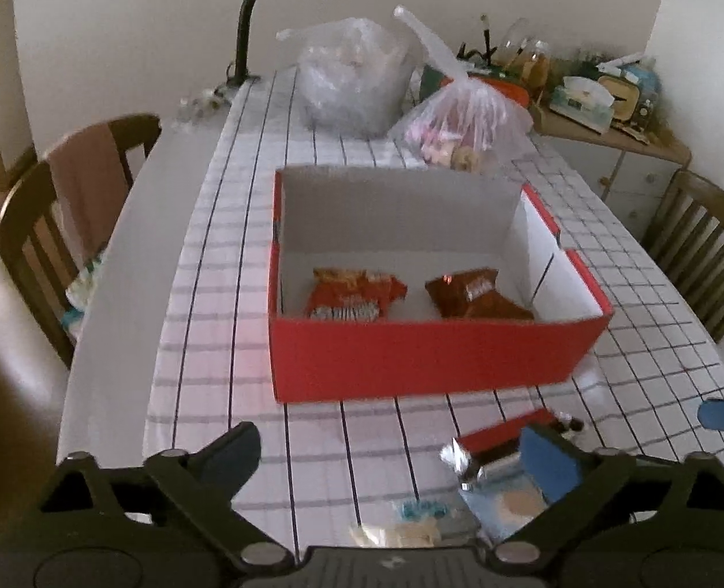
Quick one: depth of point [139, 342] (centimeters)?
About 37.8 cm from the camera.
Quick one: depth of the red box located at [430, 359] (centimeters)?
About 32.1 cm from the camera.
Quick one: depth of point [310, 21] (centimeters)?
About 88.3 cm from the camera.
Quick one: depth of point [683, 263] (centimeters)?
About 103.7 cm from the camera.
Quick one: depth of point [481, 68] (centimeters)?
About 71.1 cm from the camera.
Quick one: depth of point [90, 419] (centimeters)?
About 31.2 cm from the camera.
